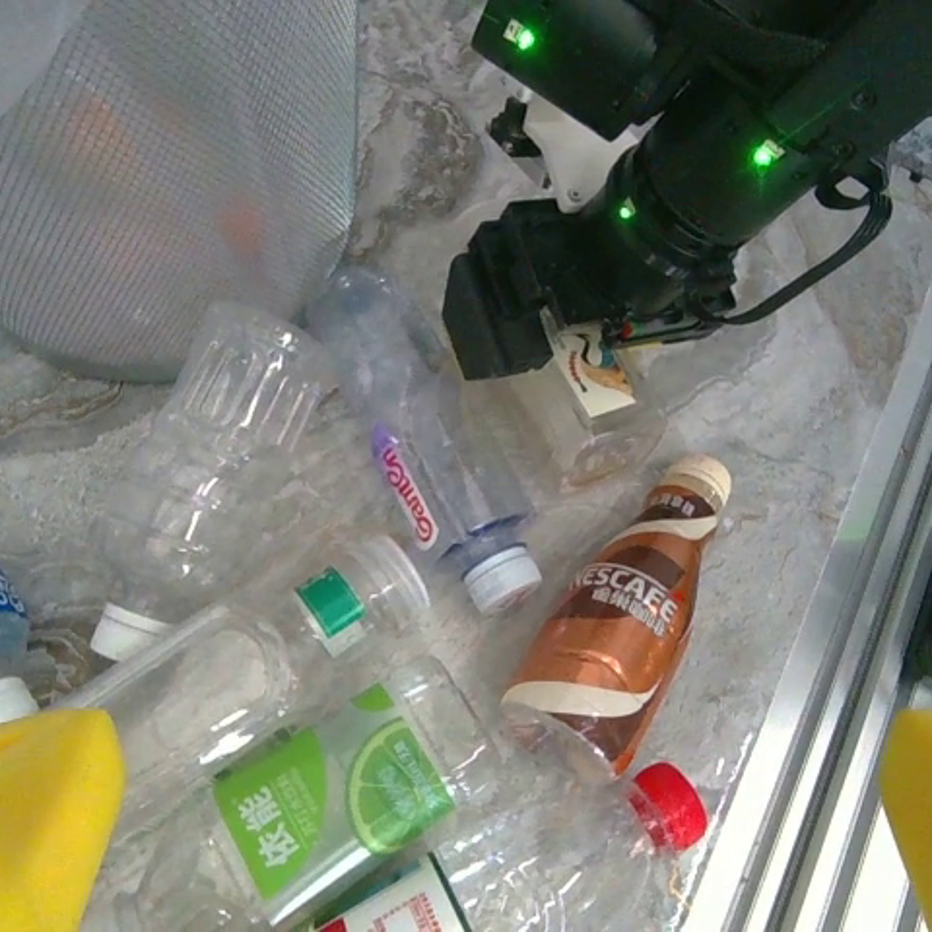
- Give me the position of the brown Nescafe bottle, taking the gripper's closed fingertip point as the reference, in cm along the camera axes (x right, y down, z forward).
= 3.9, 4.7, 20.2
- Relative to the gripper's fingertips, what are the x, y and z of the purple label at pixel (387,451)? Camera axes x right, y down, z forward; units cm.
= -4.8, -4.2, 26.0
